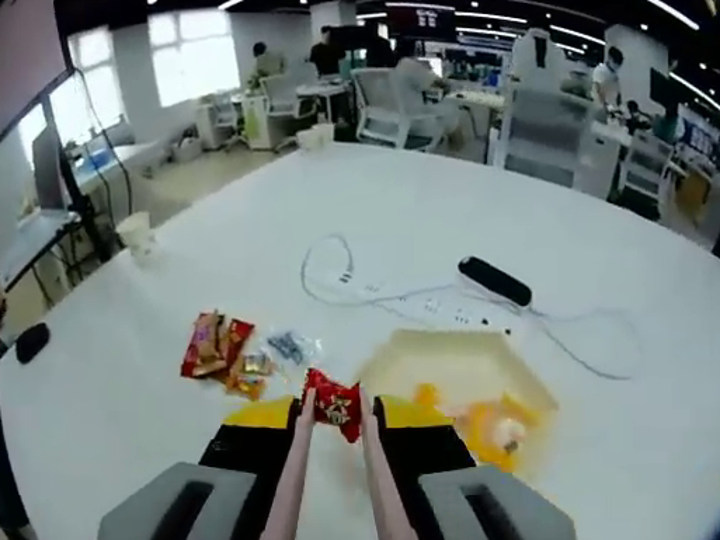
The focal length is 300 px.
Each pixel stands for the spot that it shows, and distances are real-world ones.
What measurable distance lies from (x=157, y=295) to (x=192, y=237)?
0.17m

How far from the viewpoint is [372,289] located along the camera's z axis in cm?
39.8

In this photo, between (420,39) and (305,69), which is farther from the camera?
(305,69)

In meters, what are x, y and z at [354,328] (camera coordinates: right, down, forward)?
(-0.006, 0.070, 0.348)

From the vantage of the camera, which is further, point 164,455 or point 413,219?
point 413,219

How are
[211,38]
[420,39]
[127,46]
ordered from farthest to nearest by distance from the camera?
[211,38], [127,46], [420,39]

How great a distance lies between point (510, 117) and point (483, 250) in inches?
43.44

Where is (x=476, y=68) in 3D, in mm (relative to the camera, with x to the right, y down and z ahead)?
(2355, -3868, 4482)

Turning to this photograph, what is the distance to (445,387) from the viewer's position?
0.896 ft

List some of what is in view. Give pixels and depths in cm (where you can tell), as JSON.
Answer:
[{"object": "power strip", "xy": [438, 309], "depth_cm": 36.6}, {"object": "red snack packet", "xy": [336, 404], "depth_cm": 13.3}, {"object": "black remote", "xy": [494, 281], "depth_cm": 38.1}, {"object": "round white table", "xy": [614, 389]}, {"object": "pale yellow container", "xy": [445, 363], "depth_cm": 29.7}]

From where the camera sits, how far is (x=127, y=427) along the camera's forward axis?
0.740 feet

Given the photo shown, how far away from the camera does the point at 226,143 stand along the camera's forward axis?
3838 millimetres

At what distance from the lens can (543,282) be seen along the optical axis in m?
0.39

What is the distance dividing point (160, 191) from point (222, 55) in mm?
2955

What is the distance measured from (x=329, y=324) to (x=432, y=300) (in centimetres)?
13.6

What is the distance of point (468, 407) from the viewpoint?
24.5cm

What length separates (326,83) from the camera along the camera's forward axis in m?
3.60

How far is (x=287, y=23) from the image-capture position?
14.361ft
